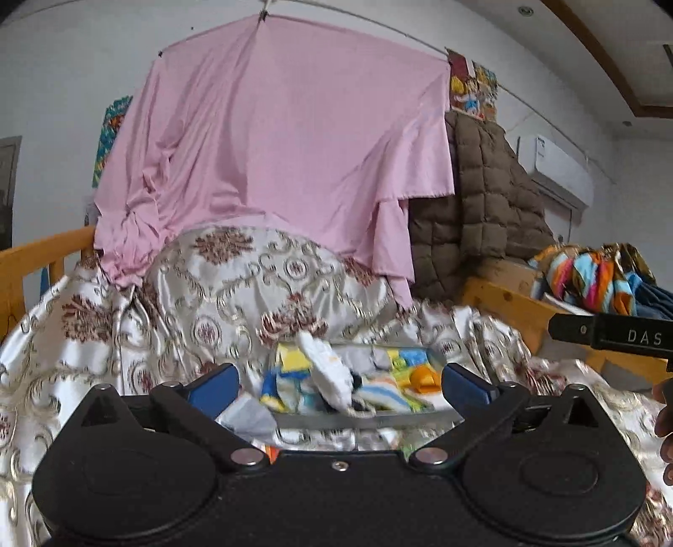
Weighing the white sock @ (330,370) against the spot at (409,408) for camera distance, the nearer is the white sock @ (330,370).
Looking through the camera, the tray @ (369,419) is about 44 centimeters away.
The distance from the camera to the spot at (249,116) is 99 centimeters.
The spot at (194,96) appears at a camera distance of 92 centimeters.
Measured from the camera, the spot at (415,32) is 115 centimeters away.
The spot at (196,256) lies at roughly 70 centimeters from the camera.
Between the spot at (228,337) and the spot at (199,241), the one that comes first in depth is the spot at (228,337).
